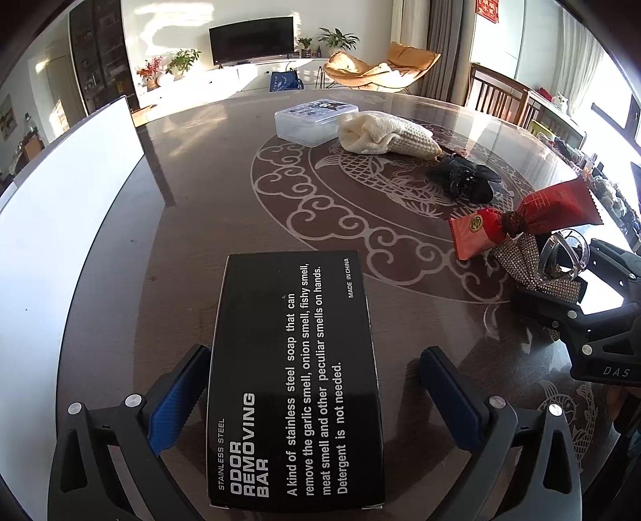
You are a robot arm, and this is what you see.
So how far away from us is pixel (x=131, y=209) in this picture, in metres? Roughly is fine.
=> 0.19 metres from the camera.
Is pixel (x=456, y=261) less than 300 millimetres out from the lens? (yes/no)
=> Yes.
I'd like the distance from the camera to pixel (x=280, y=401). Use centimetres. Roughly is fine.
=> Approximately 7 centimetres.
